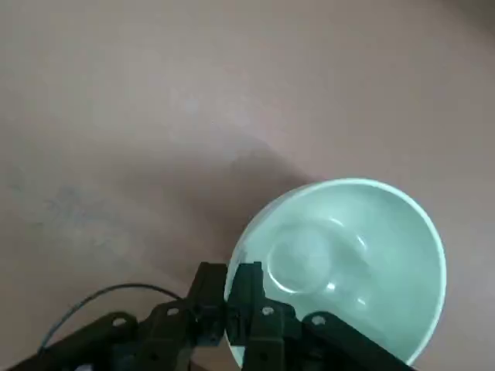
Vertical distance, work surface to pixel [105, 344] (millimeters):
135
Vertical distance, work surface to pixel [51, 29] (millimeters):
0
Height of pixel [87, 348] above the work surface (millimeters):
139
